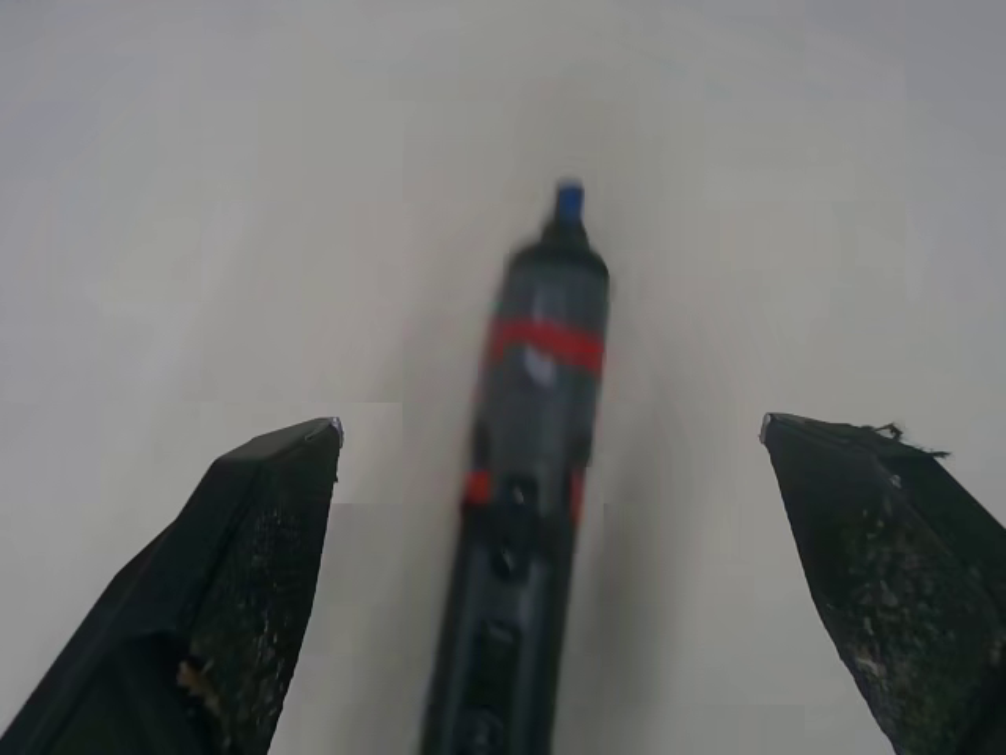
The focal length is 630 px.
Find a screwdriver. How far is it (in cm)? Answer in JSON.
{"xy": [527, 472], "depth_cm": 15.7}
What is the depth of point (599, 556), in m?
0.17
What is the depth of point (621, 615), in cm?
16.4
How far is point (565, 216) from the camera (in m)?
0.19
